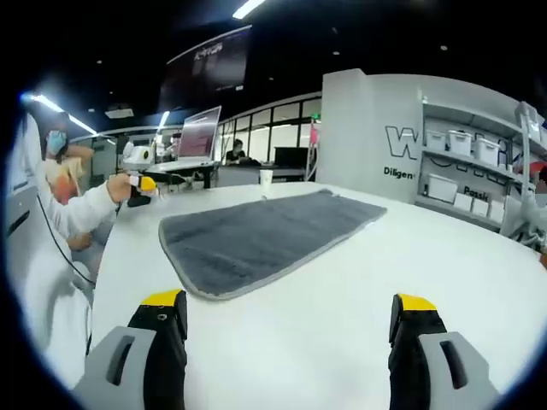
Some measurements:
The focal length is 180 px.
> What distance separates the laptop at (195, 145) from the camera? No need to be exact. Tell me briefly.
The camera is 29in from the laptop at (195, 145).
> I want to know how far the cup at (266, 177) is from the camera. No need to be exact. Tell me briefly.
It's 37in away.
> Measure the surface at (378, 106) to the surface at (343, 345), straight line. No need to be exact. Tell me briefly.
They're about 119in apart.
> Find the depth of the towel at (265, 235). No need to be exact. Tell me briefly.
I'd estimate 13in.
> Roughly how far is the towel at (265, 235) from the laptop at (195, 145) in the actual scene? No need to be exact. Tell me briefly.
Around 26in.
> What's the depth to the surface at (192, 156)? No need to be exact. Tell me briefly.
About 30in from the camera.
> As seen in the photo, which lies farther from the camera: the surface at (378, 106) or the surface at (231, 152)? Tell me briefly.
The farther one is the surface at (231, 152).
